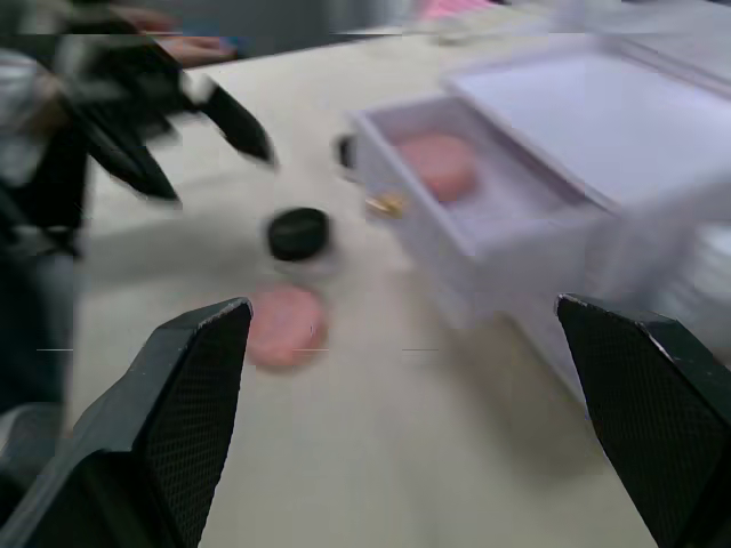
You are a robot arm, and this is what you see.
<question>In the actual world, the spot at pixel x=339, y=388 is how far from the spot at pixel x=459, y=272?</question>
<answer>~0.113 m</answer>
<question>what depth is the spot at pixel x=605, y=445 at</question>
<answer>~0.083 m</answer>
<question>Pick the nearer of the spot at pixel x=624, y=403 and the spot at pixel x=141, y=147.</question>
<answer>the spot at pixel x=624, y=403</answer>
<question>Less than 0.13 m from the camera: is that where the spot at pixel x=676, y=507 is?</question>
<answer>yes</answer>
